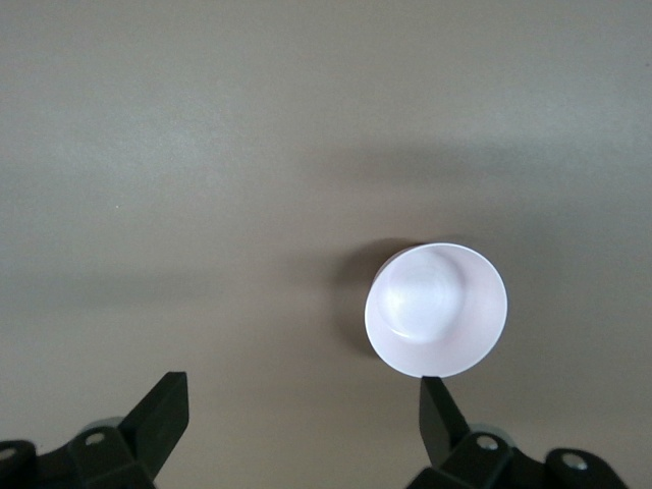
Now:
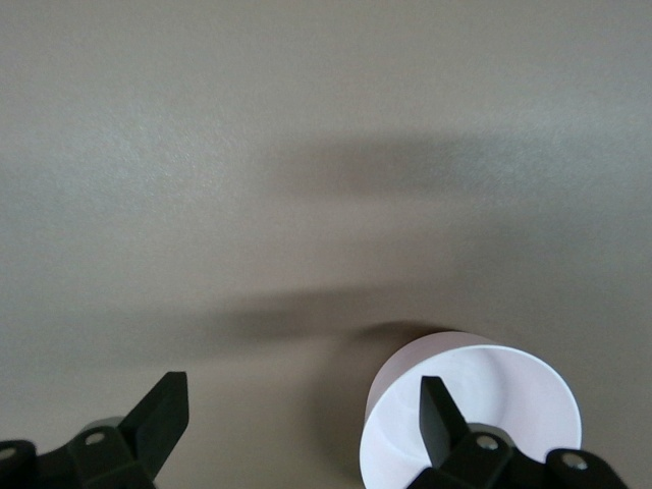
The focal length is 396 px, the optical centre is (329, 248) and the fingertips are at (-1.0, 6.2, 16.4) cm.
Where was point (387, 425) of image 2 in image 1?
[382, 308]
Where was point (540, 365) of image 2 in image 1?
[478, 256]
